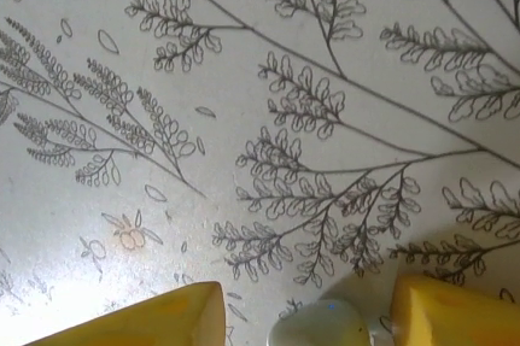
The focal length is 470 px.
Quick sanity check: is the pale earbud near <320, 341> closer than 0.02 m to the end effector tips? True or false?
True.
